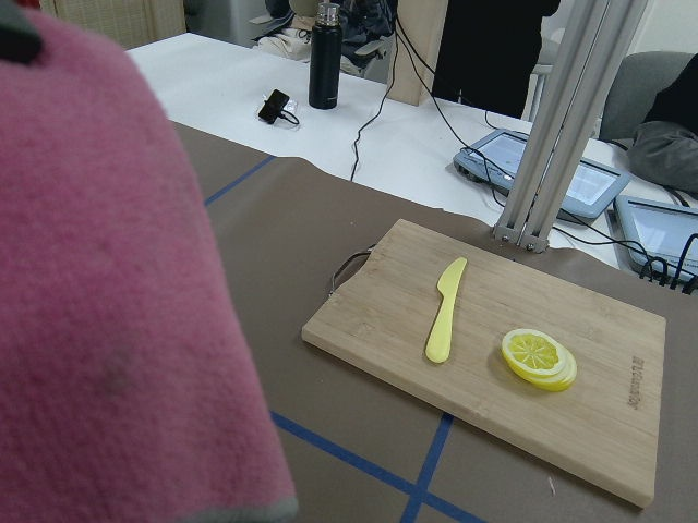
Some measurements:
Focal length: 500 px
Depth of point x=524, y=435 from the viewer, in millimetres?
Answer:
Somewhere near 427 mm.
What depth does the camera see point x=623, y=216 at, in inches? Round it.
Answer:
36 in.
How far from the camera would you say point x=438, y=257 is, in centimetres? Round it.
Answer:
I'd say 60 cm.
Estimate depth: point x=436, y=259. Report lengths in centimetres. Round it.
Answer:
I'd estimate 60 cm.
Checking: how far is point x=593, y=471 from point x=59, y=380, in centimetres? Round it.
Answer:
43 cm or so.
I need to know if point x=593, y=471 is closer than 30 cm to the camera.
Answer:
no
